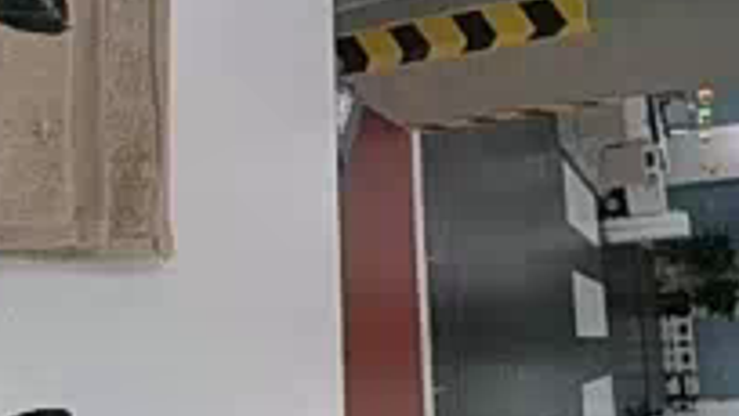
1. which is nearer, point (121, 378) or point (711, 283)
Point (121, 378) is closer.
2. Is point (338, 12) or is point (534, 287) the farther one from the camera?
Point (534, 287) is the more distant one.
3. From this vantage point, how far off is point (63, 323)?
28 centimeters, roughly.
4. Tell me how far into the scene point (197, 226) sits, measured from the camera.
About 36 centimeters.
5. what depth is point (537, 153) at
Roughly 566 centimeters from the viewpoint.
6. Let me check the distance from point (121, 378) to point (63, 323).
roughly 4 centimeters
